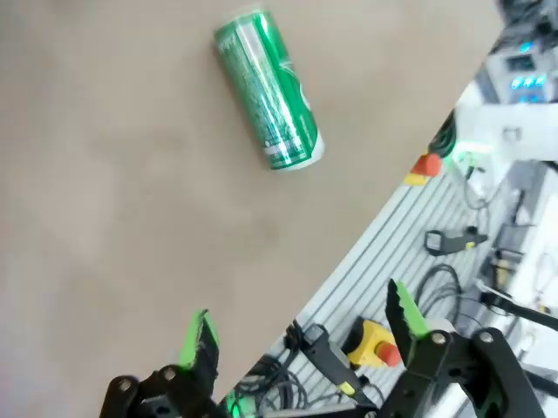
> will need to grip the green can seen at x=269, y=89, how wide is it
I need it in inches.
~2.0 inches.
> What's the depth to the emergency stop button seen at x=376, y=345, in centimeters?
~51.8 centimeters.
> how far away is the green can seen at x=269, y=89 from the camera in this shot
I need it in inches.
~9.3 inches.
